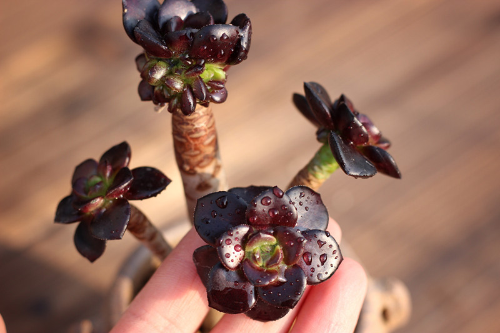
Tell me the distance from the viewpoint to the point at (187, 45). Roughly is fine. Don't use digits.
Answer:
one hundred ninety-nine millimetres
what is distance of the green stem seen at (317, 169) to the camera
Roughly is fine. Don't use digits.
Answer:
two hundred thirty-three millimetres
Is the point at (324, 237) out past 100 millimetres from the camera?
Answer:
yes
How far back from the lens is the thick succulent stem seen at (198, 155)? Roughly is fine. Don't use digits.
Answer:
two hundred twenty-eight millimetres
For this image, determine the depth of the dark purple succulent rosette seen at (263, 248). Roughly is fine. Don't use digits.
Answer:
two hundred nine millimetres
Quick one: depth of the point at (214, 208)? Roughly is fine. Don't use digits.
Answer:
two hundred ten millimetres
